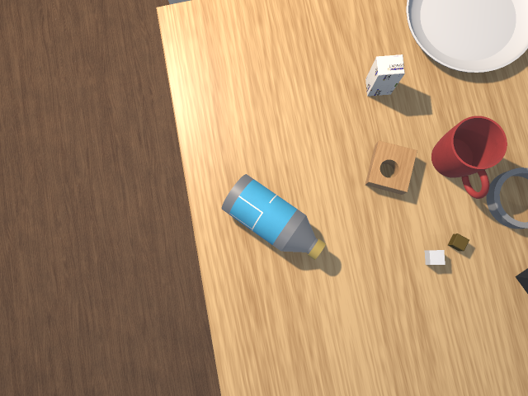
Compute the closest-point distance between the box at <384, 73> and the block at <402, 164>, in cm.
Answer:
About 8.3 centimetres
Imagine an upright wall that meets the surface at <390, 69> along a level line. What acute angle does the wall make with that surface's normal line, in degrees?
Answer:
About 2 degrees
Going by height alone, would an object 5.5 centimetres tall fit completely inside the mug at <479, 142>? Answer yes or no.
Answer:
Yes
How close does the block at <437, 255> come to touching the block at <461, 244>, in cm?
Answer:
About 1.6 centimetres
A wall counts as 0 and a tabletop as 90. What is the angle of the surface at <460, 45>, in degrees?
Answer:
About 90 degrees
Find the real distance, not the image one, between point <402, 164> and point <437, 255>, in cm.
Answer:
About 14.7 centimetres
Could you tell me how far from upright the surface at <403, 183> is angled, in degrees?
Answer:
About 90 degrees
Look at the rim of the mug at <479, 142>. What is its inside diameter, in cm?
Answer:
About 7.0 centimetres
